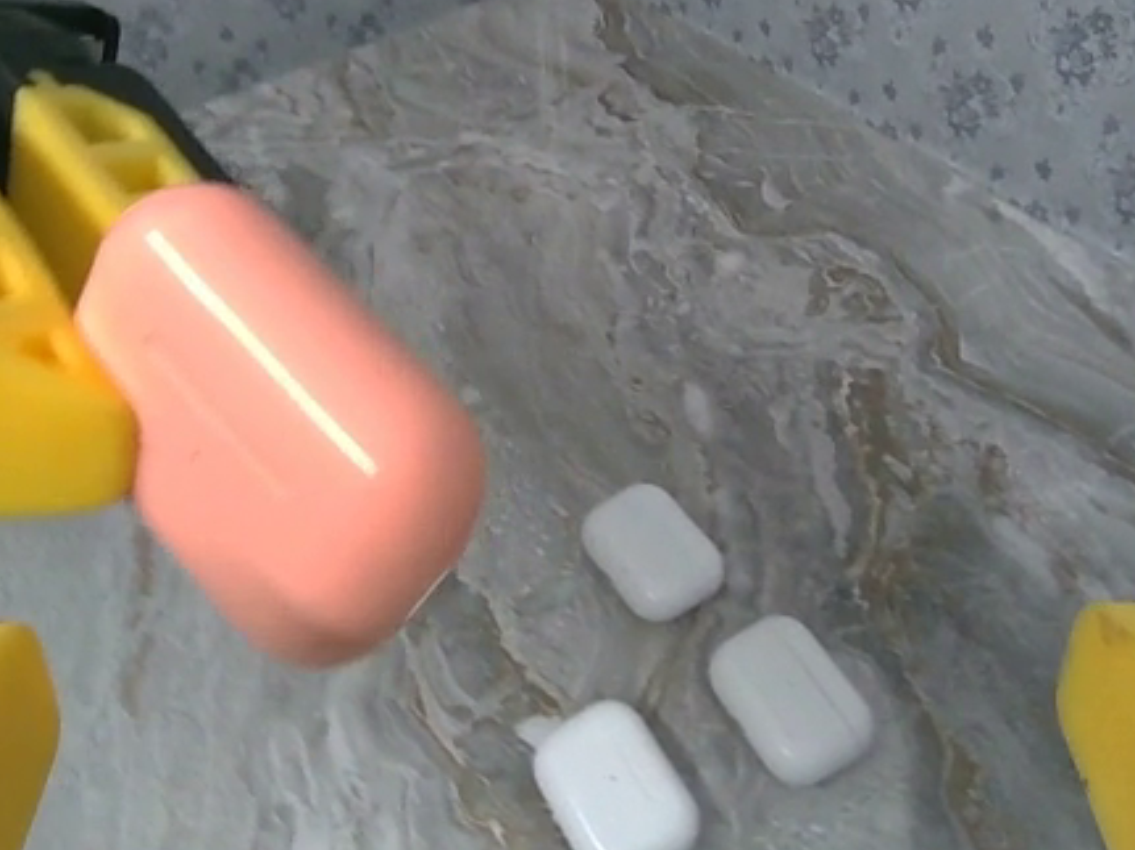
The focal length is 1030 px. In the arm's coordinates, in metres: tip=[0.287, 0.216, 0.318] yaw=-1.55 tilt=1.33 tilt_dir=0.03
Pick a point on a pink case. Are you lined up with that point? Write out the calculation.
Pink case: at (312, 469)
Going straight down, the gripper lands: below the image
Error right in the image ≈ -0.027 m
Error up in the image ≈ 0.025 m
Image right, in the arm's axes = (cos(yaw), sin(yaw)) = (cos(-1.55), sin(-1.55)) = (0.021, -1.000)
Image up, in the arm's axes = (-sin(yaw), cos(yaw)) = (1.000, 0.021)
Move = error right × image right + error up × image up = -0.027 × (0.021, -1.000) + 0.025 × (1.000, 0.021) = (0.024, 0.028) m
Target = tip + move = (0.287, 0.216) + (0.024, 0.028) = (0.311, 0.244) m
Distance to move = √(0.024² + 0.028²) = 0.037 m
Lined up (within 0.02 m)? 0.037 ≥ 0.02, so no
